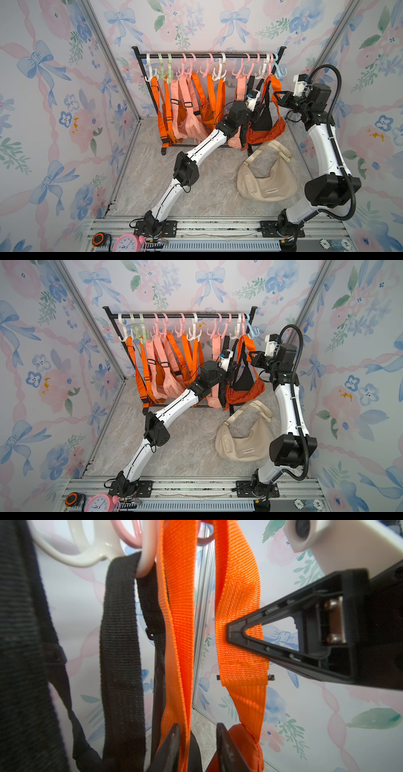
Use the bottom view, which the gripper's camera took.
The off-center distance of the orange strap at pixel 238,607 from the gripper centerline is 31mm right.
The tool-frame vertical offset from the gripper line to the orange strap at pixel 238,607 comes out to 65mm up.
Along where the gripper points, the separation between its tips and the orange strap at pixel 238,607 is 50mm.
